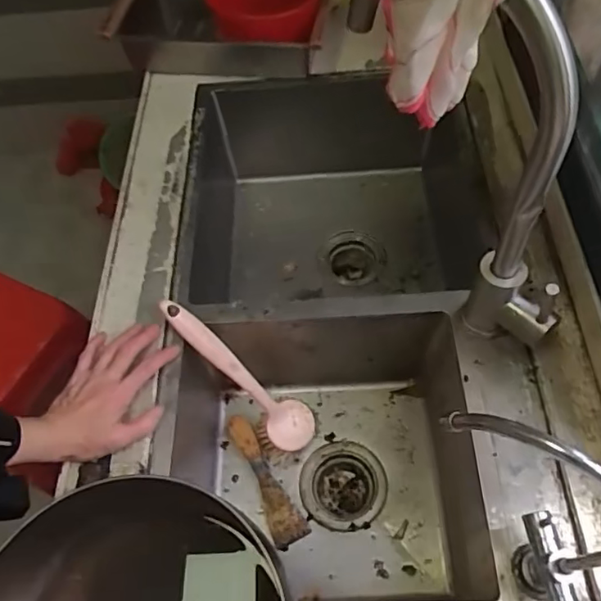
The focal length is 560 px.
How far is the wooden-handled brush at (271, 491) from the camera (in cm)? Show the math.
Edge pixels: (239, 415), (294, 542)
Real span parallel to the image plane ≈ 17.7 cm
Apparent span = sqrt((294 - 239)^2 + (542 - 415)^2) = 138 px
Distance from the camera = focal length * real span / apparent span = 560 * 17.7 / 138 = 71.8 cm
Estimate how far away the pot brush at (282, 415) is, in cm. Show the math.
Edge pixels: (167, 300), (297, 451)
Real span parallel to the image plane ≈ 24.5 cm
Apparent span = sqrt((297 - 167)^2 + (451 - 300)^2) = 199 px
Distance from the camera = focal length * real span / apparent span = 560 * 24.5 / 199 = 68.9 cm
